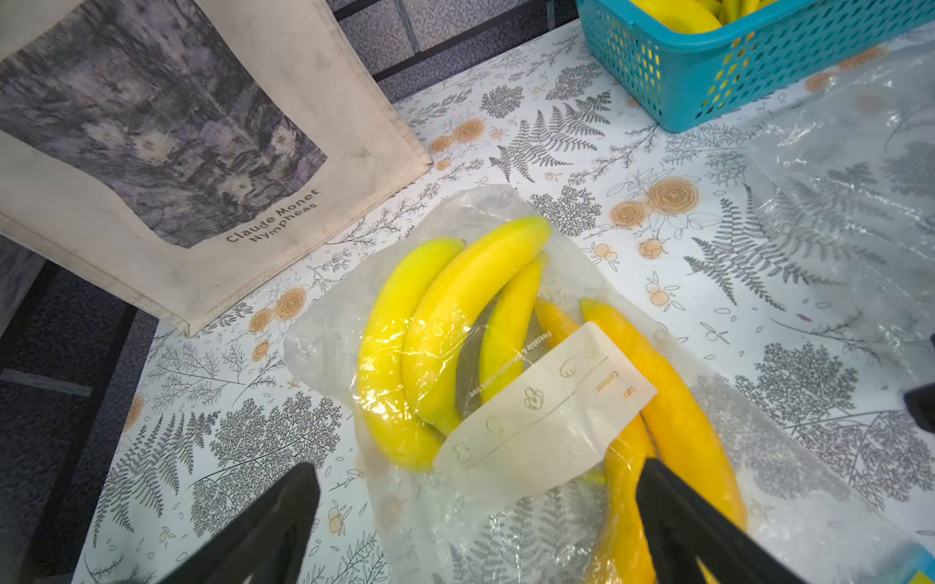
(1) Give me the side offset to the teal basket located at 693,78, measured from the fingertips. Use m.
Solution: My estimate is 0.178 meters right.
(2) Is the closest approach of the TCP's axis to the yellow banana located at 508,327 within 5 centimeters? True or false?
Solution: true
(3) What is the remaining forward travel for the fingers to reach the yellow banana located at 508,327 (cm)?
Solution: Close to 11.3 centimeters.
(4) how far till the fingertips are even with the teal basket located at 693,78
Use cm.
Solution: The teal basket located at 693,78 is 24.6 centimeters ahead.
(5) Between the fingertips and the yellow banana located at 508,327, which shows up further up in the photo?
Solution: The yellow banana located at 508,327 is further up in the photo.
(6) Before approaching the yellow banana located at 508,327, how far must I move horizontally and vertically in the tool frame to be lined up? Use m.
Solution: Move 0.023 meters right and 0.025 meters down.
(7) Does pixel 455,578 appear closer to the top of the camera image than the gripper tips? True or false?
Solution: False.
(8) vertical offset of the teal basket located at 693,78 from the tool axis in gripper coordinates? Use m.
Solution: Go 0.111 meters up.
